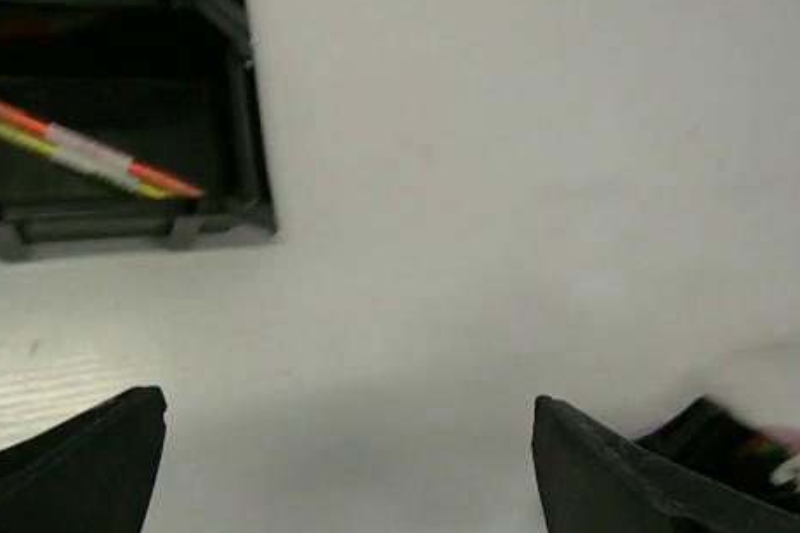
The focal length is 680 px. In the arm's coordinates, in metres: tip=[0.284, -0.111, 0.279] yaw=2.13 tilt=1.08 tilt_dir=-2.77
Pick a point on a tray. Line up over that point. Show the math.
Tray: pixel (233, 101)
Spot straight below the gripper: (204, 430)
Error right in the image ≈ 0.000 m
Error up in the image ≈ 0.187 m
Image right, in the arm's axes = (cos(yaw), sin(yaw)) = (cos(2.13), sin(2.13)) = (-0.531, 0.848)
Image up, in the arm's axes = (-sin(yaw), cos(yaw)) = (-0.848, -0.531)
Move = error right * image right + error up * image up = 0.000 * (-0.531, 0.848) + 0.187 * (-0.848, -0.531) = (-0.159, -0.099) m
Target = tip + move = (0.284, -0.111) + (-0.159, -0.099) = (0.125, -0.210) m
Distance to move = sqrt((-0.159)^2 + (-0.099)^2) = 0.187 m
Already lined up (within 0.02 m)? 0.187 >= 0.02, so no
